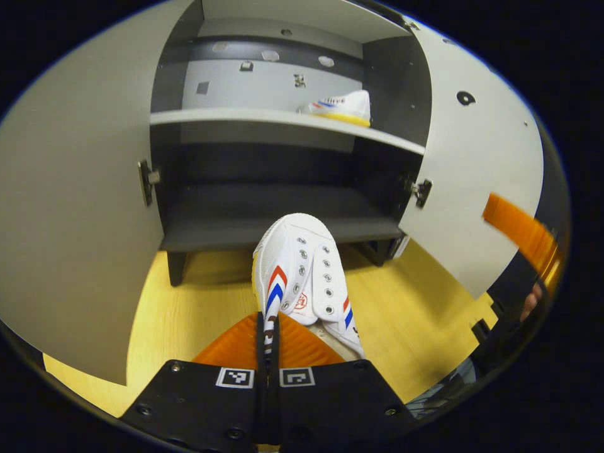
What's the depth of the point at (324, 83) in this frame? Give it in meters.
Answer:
0.408 m
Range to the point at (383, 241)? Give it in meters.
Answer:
0.408 m
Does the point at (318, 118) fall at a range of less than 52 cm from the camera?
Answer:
yes
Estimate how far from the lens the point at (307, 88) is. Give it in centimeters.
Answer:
40.8 cm
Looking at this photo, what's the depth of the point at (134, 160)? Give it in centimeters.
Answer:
13.4 cm
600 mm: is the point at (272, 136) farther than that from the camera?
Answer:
no
